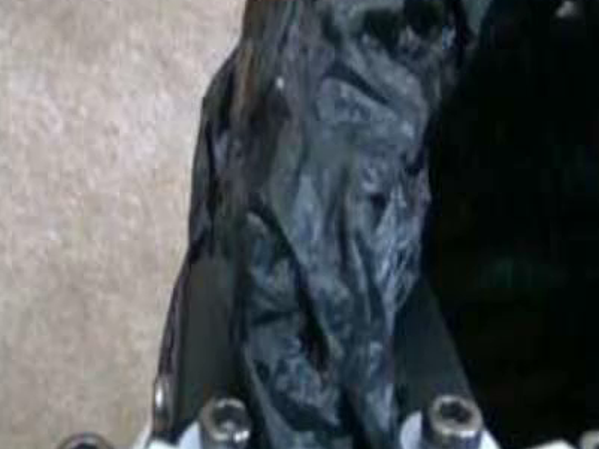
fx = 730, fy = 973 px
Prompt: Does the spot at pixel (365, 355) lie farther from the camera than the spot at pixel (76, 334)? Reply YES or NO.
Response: NO

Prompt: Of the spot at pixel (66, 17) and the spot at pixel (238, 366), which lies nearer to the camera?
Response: The spot at pixel (238, 366)

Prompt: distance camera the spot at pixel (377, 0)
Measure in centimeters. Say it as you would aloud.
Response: Twelve centimetres

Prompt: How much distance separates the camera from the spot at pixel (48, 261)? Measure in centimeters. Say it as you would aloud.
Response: Fifty-two centimetres

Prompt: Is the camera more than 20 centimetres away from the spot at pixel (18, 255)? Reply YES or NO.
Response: YES

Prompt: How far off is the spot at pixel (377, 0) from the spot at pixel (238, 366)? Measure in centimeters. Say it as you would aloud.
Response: Five centimetres

